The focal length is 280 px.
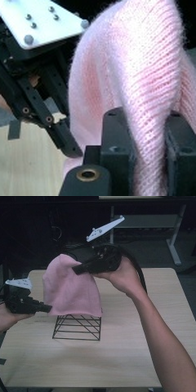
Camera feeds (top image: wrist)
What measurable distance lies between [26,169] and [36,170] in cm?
1.9

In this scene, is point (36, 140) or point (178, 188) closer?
point (178, 188)

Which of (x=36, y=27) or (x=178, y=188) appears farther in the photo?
(x=36, y=27)

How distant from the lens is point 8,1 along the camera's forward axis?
200 millimetres

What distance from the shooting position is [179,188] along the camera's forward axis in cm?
7.6

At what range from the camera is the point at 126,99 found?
0.096 meters

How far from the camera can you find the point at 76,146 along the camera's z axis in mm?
258

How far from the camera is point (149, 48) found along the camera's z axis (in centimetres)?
9.4

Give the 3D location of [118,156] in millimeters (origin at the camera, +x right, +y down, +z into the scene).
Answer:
(6, 16, 76)

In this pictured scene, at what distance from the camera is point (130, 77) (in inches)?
3.73

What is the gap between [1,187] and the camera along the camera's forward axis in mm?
460

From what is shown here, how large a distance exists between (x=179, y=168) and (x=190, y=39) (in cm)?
135.4

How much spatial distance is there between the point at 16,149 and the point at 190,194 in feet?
1.539

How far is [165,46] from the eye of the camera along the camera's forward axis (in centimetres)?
9.4

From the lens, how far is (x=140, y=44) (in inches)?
3.72

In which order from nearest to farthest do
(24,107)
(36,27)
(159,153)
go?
(159,153)
(36,27)
(24,107)

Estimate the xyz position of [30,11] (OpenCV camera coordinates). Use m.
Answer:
(-0.048, -0.062, 0.206)

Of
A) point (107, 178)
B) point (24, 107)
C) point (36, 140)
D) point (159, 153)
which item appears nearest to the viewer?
point (107, 178)

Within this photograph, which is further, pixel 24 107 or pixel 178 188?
pixel 24 107

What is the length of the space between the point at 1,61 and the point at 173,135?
19.6 cm

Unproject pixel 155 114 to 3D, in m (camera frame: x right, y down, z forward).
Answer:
(0.019, 0.006, 0.091)

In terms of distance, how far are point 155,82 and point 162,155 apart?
0.078ft
